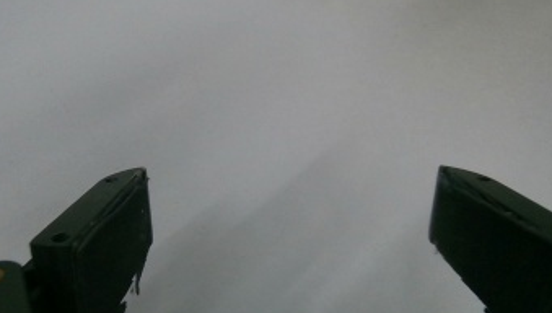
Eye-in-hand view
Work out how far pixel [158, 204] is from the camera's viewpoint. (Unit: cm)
13.2
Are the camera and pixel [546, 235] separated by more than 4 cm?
yep
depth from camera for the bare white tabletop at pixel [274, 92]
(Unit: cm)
16.2
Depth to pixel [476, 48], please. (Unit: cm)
19.2
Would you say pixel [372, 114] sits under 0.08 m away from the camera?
nope
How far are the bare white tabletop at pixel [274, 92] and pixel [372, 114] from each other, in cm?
4.5
